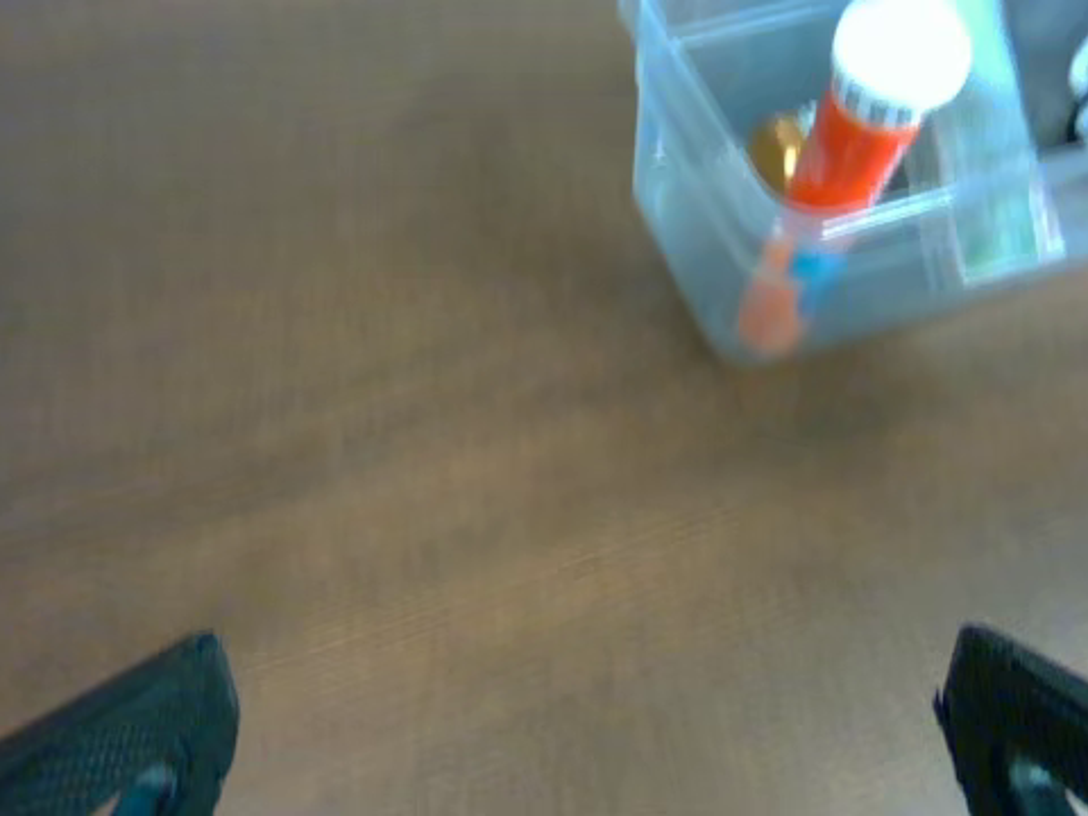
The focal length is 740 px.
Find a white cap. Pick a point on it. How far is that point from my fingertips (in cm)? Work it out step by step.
Where the fingertips would meet: at (588, 670), depth ≈ 9.5 cm
White cap: at (903, 44), depth ≈ 18.5 cm
Ahead = object depth - fingertip depth = 18.5 - 9.5 = 9.0 cm
Right of the fingertips ≈ 7.9 cm
Down from the fingertips ≈ -12.7 cm
Straight-line distance = sqrt(ahead^2 + right^2 + down^2) = sqrt(9.0^2 + 7.9^2 + (-12.7)^2) = 17.5 cm
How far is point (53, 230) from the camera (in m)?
0.322
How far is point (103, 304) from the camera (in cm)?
30.6
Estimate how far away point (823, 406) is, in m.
0.298
